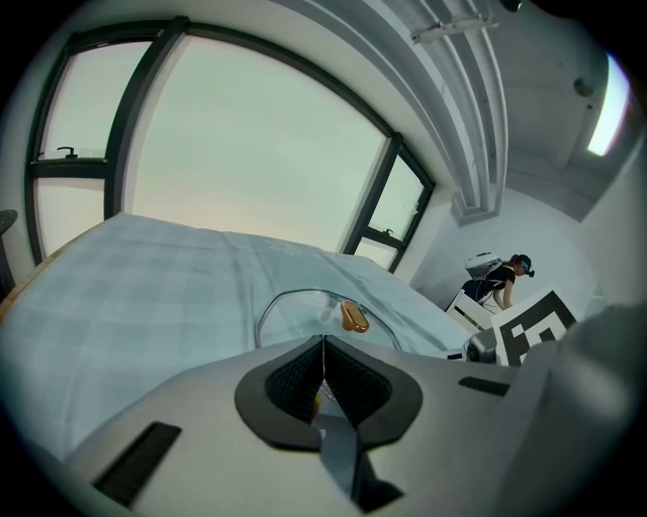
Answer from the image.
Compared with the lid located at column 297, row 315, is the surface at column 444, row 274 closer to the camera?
no
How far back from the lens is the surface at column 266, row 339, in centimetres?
The camera is 21.9 centimetres from the surface at column 266, row 339.
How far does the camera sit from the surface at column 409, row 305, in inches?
About 21.4 inches.
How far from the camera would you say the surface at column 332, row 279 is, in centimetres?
About 52.3 centimetres from the camera.
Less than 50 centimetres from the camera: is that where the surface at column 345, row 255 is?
no
